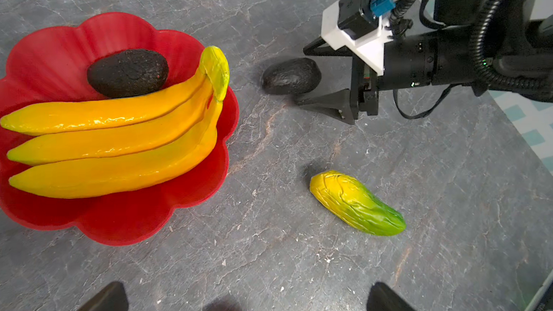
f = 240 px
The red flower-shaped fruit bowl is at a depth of 9.3 inches.
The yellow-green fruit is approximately 1.9 inches in width.
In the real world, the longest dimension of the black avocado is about 3.6 inches.
